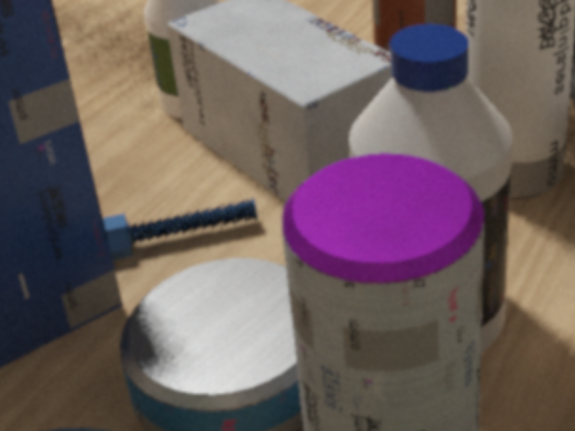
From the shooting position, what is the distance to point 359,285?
309 mm

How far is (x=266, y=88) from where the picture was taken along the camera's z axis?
19.74 inches

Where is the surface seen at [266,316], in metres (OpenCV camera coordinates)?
(-0.008, 0.040, 0.421)

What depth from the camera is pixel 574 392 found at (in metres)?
0.42

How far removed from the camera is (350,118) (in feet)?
1.65

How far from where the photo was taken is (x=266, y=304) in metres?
0.43

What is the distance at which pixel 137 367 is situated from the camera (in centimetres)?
40.7

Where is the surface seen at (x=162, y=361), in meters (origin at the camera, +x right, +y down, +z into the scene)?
(-0.048, 0.056, 0.407)

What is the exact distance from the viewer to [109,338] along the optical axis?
1.546 feet

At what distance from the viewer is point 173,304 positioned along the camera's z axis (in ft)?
1.42

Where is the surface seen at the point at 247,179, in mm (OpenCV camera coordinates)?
(-21, -20, 558)

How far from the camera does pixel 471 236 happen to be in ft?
1.04
